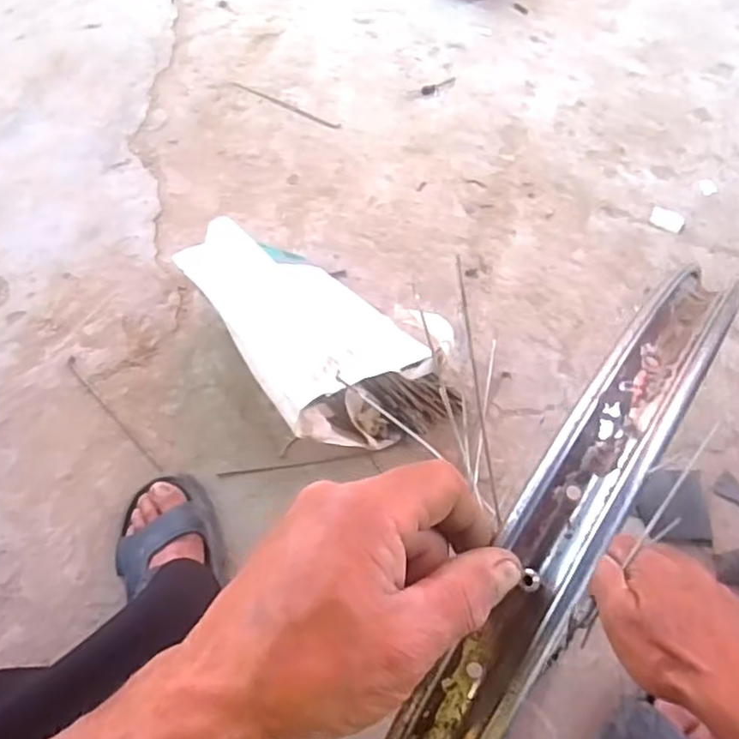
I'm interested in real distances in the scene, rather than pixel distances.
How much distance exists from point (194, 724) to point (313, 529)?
0.071m

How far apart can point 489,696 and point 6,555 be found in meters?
0.702

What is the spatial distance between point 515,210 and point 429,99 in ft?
0.768

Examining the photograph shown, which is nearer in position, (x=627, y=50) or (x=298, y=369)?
(x=298, y=369)

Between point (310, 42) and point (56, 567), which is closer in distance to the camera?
point (56, 567)

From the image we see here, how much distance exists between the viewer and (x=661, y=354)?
33.2 cm

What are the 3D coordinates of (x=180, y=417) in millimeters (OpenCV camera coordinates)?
(-240, 60, 830)

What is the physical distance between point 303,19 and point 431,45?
0.220 metres

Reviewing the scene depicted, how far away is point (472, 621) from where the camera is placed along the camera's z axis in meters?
0.248

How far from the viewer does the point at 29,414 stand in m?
0.842

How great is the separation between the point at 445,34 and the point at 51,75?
2.107 ft

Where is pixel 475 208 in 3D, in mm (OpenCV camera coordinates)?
(149, -228, 918)

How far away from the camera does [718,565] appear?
73.6 cm

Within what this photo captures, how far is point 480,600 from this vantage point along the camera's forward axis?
0.826ft

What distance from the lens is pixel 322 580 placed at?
0.231 metres

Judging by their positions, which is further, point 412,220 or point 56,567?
point 412,220

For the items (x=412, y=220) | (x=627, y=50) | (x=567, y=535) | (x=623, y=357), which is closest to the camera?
(x=567, y=535)

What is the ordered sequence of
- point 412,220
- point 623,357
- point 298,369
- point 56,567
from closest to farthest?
point 623,357 < point 298,369 < point 56,567 < point 412,220

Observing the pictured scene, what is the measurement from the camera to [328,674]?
0.223 m

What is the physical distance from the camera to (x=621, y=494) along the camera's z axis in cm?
27.9

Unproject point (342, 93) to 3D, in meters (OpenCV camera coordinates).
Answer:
(-0.042, -0.433, 0.995)

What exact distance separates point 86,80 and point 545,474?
103.2 cm

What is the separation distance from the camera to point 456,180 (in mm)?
929
